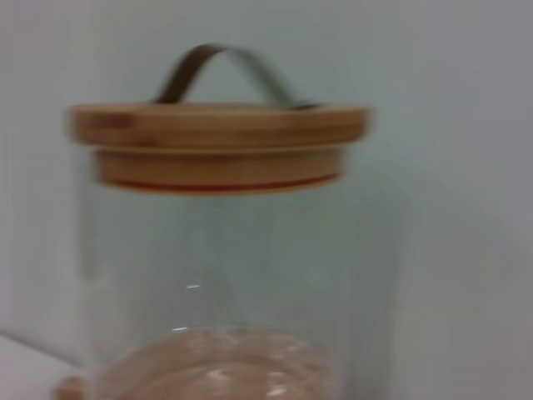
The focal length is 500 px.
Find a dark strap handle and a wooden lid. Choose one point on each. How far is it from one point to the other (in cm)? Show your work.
Dark strap handle: at (261, 72), depth ≈ 41.8 cm
Wooden lid: at (165, 145), depth ≈ 22.8 cm
Offset across the image ≈ 9.0 cm
Depth offset = 41.8 - 22.8 = 19.0 cm
Distance = √(offset across the image² + depth offset²) = √(9.0² + 19.0²) = 21.0 cm
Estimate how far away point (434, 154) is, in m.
0.364
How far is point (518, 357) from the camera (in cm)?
35.9
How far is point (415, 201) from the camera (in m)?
0.375
